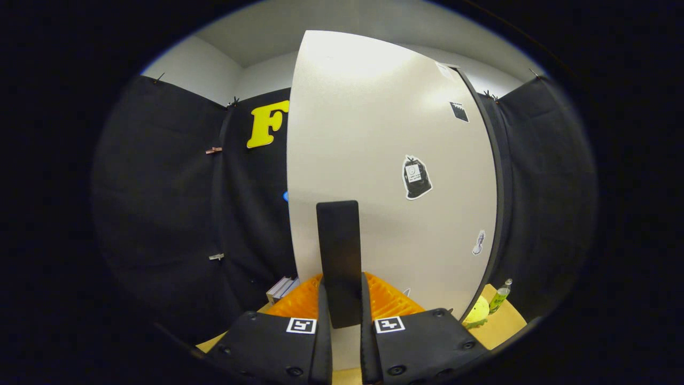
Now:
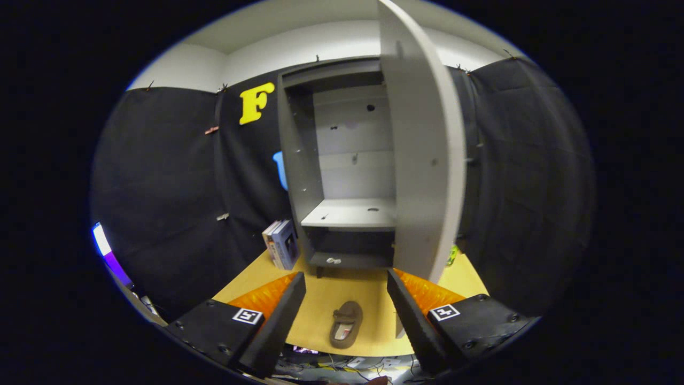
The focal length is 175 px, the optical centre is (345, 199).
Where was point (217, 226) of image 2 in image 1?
[208, 266]
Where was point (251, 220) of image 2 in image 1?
[251, 265]
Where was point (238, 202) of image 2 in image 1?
[235, 242]
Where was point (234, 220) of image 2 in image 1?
[230, 262]
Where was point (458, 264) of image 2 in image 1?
[502, 311]
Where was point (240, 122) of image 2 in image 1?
[248, 145]
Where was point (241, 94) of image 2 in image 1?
[253, 111]
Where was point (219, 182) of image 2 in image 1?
[215, 214]
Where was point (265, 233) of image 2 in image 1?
[270, 293]
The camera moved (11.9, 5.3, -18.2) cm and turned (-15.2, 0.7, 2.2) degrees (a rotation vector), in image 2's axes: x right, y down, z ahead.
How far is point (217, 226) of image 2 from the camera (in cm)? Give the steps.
In image 1: (208, 266)
Lens distortion: too large to triangulate
Depth by eye ≈ 95.1 cm
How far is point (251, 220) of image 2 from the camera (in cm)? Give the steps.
In image 1: (251, 265)
Lens distortion: too large to triangulate
Depth by eye ≈ 108.4 cm
